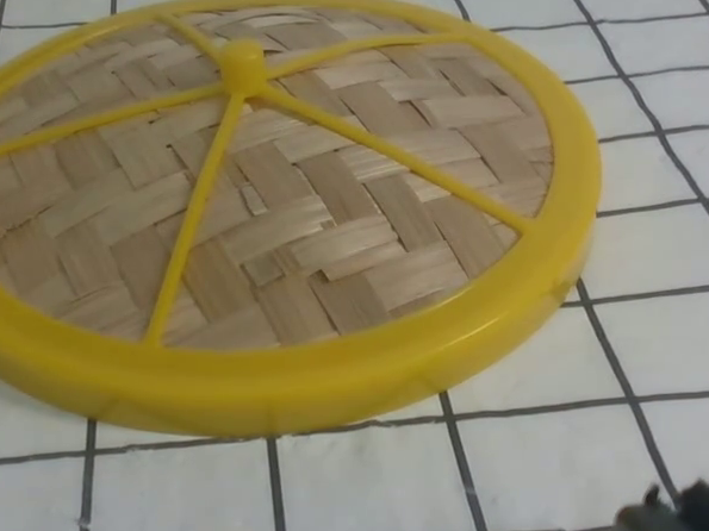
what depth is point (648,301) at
32.3 cm.
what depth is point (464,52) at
38.7 cm.
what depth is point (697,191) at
35.9 cm.
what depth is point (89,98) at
36.9 cm.
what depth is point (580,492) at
27.2 cm.
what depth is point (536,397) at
29.5 cm.
